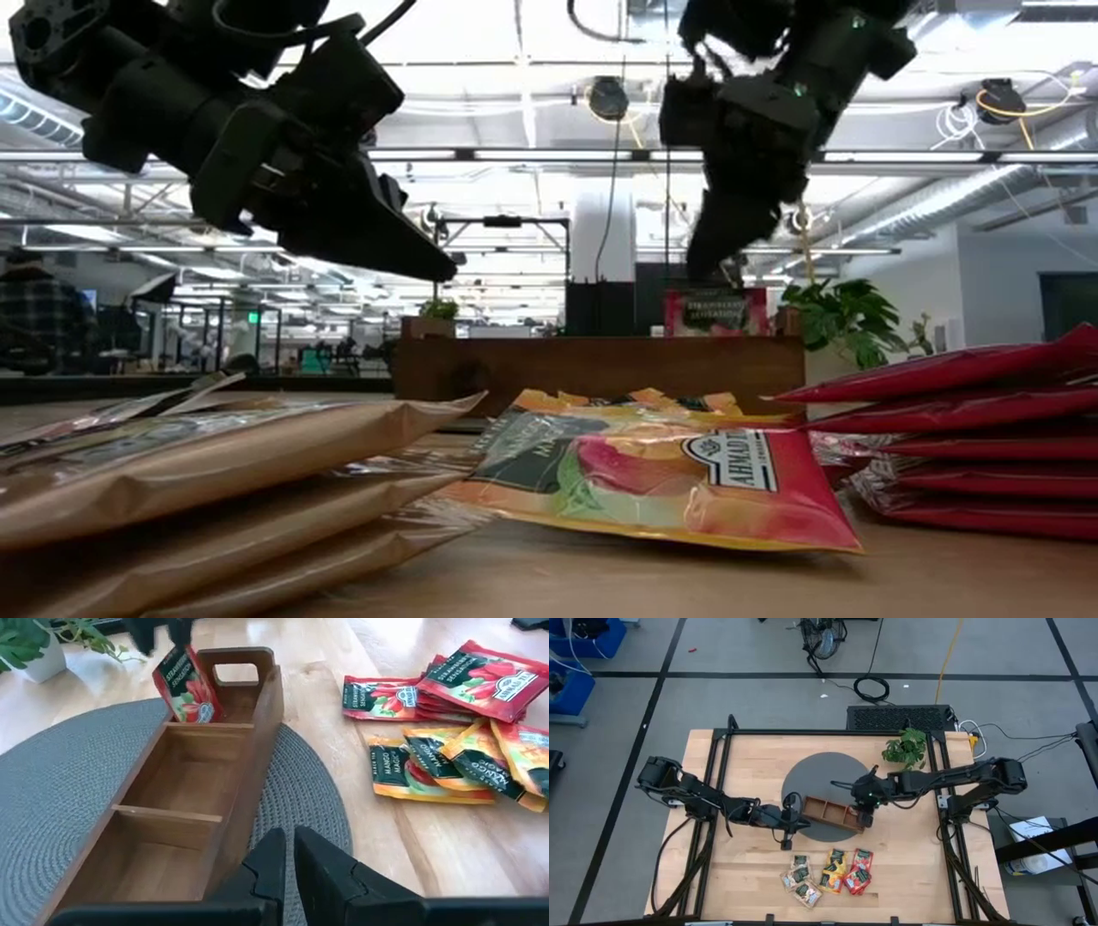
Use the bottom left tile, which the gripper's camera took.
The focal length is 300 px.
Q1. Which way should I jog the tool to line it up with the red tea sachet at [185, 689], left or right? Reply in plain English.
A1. From the hand's current position, the red tea sachet at [185, 689] is to the left.

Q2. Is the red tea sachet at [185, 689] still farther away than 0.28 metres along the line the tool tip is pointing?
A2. no

